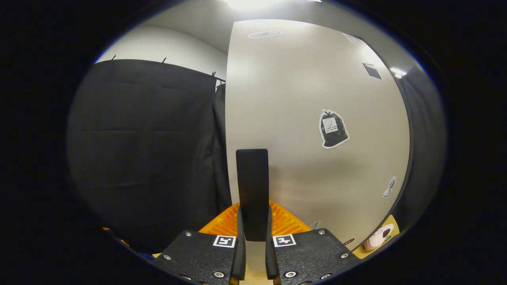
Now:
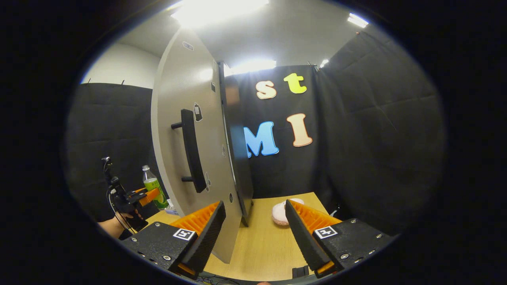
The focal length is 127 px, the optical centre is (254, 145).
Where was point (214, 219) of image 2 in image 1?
on the gripper
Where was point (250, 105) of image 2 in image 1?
hidden
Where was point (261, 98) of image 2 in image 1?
hidden
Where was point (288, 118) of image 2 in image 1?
hidden
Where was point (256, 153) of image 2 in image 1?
hidden
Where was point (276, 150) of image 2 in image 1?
hidden
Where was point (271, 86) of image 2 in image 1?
hidden
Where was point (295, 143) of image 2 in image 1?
hidden
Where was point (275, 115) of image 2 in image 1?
hidden
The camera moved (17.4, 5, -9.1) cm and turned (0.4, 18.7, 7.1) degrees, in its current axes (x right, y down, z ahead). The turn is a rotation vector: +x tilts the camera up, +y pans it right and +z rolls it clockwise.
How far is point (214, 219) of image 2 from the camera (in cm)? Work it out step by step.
Match in image 1: it moves with the camera, so can't triangulate
Depth ~ 10.4 cm
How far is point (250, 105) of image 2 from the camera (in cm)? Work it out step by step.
Match in image 1: hidden, so can't triangulate
Depth ~ 107.0 cm
